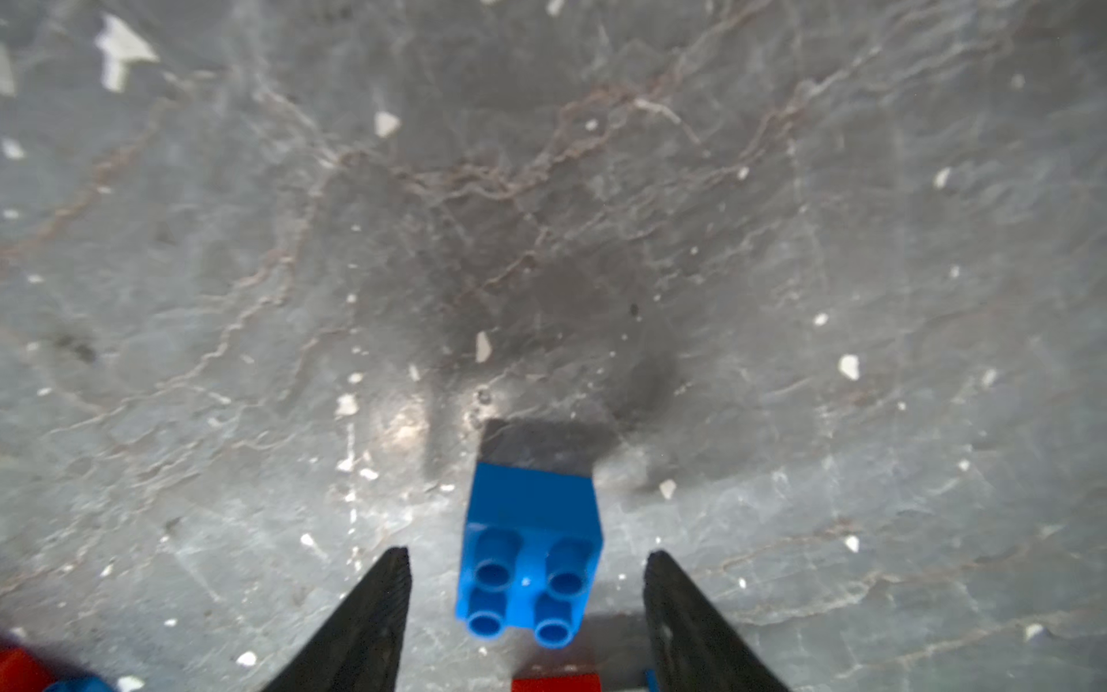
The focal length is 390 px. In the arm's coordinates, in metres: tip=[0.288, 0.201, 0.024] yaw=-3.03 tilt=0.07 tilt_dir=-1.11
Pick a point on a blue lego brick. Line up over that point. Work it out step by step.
Blue lego brick: at (532, 544)
Where the gripper would land: (535, 568)
Offset right in the image: about -0.002 m
Offset up in the image: about 0.012 m
Image right, in the arm's axes = (cos(yaw), sin(yaw)) = (cos(-3.03), sin(-3.03)) = (-0.994, -0.111)
Image up, in the arm's axes = (-sin(yaw), cos(yaw)) = (0.111, -0.994)
Move = offset right * image right + offset up * image up = -0.002 * (-0.994, -0.111) + 0.012 * (0.111, -0.994) = (0.003, -0.012) m
Target = tip + move = (0.288, 0.201) + (0.003, -0.012) = (0.291, 0.189) m
Length of the move = sqrt(0.003^2 + (-0.012)^2) = 0.012 m
Lined up to begin with (within 0.02 m)? 0.012 < 0.02, so yes
